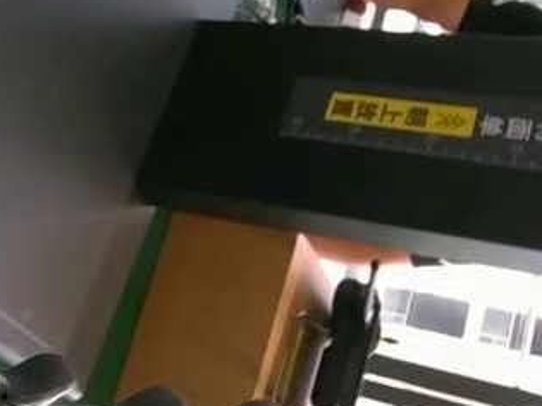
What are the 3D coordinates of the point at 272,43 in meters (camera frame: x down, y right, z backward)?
(-0.114, -0.001, -0.541)

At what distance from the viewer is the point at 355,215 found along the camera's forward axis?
18.43 inches

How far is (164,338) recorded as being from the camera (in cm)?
60.7

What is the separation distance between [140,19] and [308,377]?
1.256ft

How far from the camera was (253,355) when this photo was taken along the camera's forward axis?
587 mm

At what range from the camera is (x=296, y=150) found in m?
0.497

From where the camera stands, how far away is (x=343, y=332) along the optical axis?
0.647 meters

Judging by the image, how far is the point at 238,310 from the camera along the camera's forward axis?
23.75 inches

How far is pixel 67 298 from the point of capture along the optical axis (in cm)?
44.2

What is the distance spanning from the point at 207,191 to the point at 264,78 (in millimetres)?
94

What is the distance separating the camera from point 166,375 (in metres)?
0.594

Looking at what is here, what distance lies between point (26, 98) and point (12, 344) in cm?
13.6

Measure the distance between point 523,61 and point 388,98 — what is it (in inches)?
3.35

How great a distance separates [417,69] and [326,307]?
0.300 meters

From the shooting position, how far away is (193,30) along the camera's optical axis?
0.560 meters

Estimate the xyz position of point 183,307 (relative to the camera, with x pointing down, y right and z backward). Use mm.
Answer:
(87, -74, -613)

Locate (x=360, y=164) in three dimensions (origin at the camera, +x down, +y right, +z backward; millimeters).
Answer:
(-24, 54, -484)
